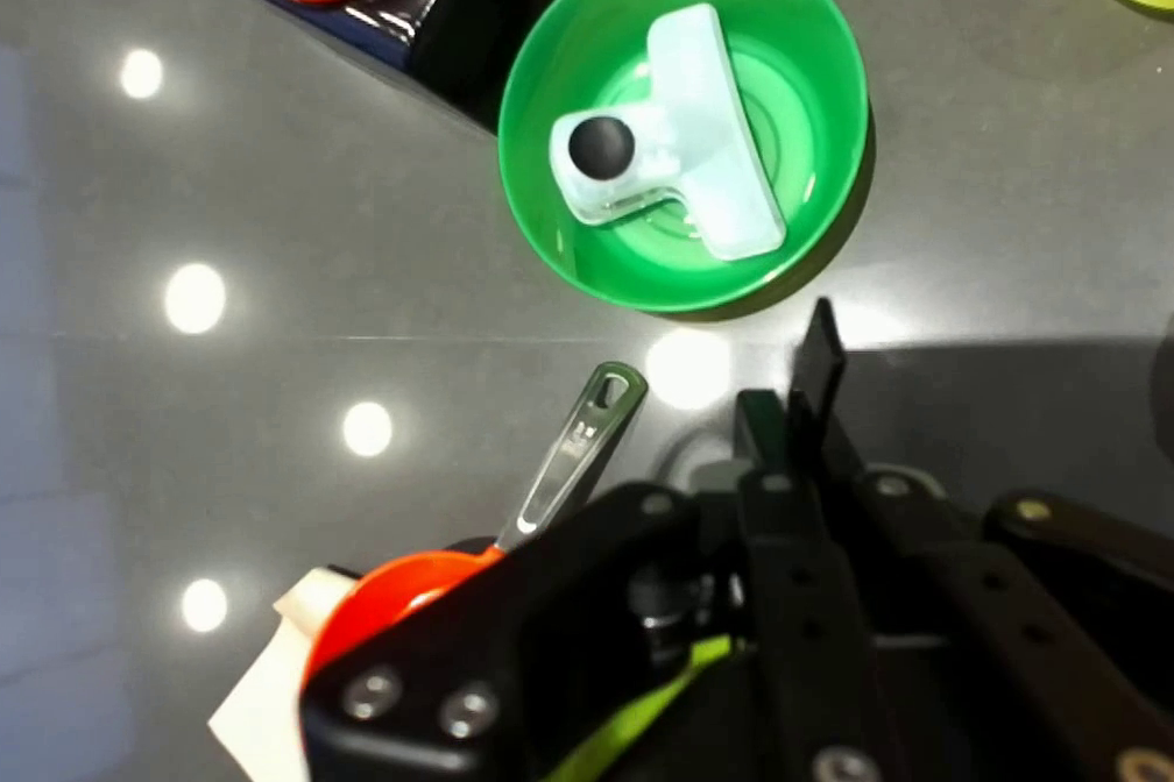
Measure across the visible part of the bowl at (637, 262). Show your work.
Physical span: about 12.4 cm
Opposite edges: (499, 128), (867, 128)
Apparent span = 867 - 499 = 368 px
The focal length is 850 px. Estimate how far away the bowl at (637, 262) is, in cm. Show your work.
Depth = focal length * physical span / apparent span = 850 * 12.4 / 368 = 28.6 cm
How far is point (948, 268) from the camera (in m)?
0.292
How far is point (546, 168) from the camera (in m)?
0.307
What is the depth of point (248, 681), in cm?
37.3
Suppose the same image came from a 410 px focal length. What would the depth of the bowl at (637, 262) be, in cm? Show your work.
Depth = focal length * physical span / apparent span = 410 * 12.4 / 368 = 13.8 cm
